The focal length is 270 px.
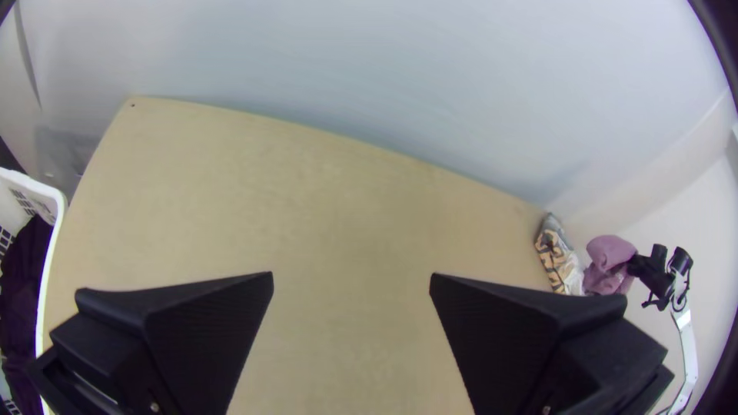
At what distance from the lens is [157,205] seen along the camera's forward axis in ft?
0.95

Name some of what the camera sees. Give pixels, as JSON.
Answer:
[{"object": "white basket", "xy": [51, 218]}]

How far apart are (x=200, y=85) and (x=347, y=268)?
38.3cm

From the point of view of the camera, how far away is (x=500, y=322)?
61 millimetres

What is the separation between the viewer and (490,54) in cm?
32.6

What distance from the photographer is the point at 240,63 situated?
33.8 cm

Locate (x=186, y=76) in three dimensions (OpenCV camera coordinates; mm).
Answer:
(-272, -226, 336)

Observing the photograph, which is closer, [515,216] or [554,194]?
[515,216]

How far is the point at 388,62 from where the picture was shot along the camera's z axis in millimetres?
357

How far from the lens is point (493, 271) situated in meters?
0.46

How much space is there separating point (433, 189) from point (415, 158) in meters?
0.07

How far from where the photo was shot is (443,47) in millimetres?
327

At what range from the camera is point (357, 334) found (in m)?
0.32

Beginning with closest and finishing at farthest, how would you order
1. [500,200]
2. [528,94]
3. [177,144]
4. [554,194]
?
1. [177,144]
2. [528,94]
3. [500,200]
4. [554,194]

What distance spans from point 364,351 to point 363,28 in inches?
17.34

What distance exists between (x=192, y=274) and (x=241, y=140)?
21.8 cm

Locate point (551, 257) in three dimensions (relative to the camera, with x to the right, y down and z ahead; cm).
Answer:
(51.0, 11.5, 52.3)
